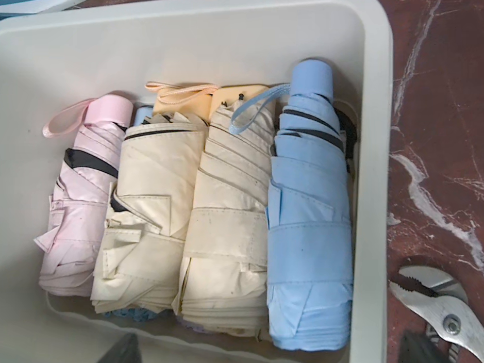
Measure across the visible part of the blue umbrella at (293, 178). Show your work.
Actual size ≈ 17.0 cm
Edge pixels: (278, 85), (321, 349)
Size in pixels = √((321 − 278)² + (349 − 85)²) = 267 px
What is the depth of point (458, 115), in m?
0.291
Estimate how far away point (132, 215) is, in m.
0.239
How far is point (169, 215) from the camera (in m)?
0.248
